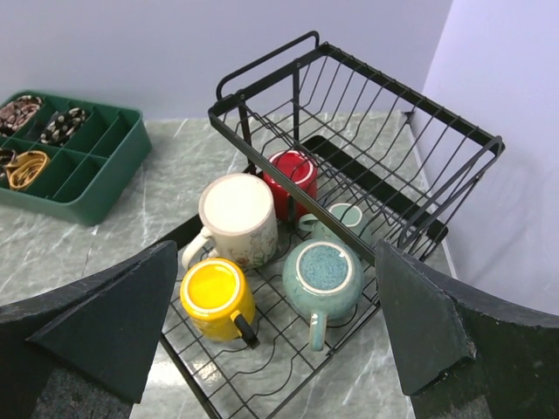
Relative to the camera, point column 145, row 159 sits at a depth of 69.7 cm.
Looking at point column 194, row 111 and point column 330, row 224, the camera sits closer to point column 330, row 224.
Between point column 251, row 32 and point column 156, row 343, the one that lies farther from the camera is point column 251, row 32.
